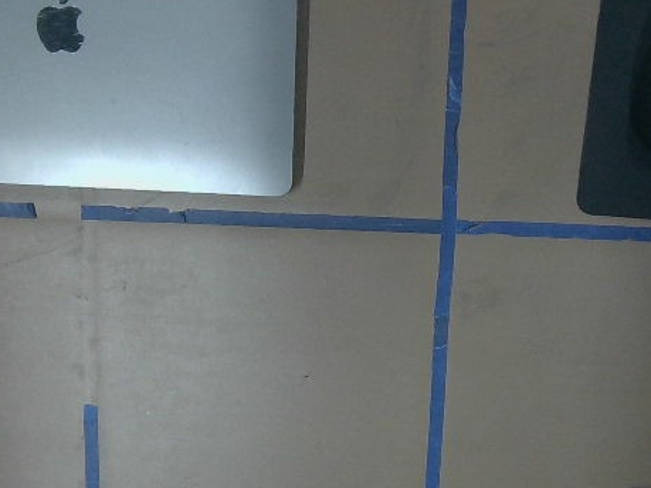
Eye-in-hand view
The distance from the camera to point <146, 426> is four hundred eighty millimetres.
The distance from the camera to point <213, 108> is four hundred forty-two millimetres.
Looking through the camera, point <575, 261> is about four hundred forty millimetres away.
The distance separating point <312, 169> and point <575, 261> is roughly one hundred eighty-nine millimetres.
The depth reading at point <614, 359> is four hundred forty-five millimetres.
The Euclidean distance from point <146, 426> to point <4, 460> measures one hundred nine millimetres.
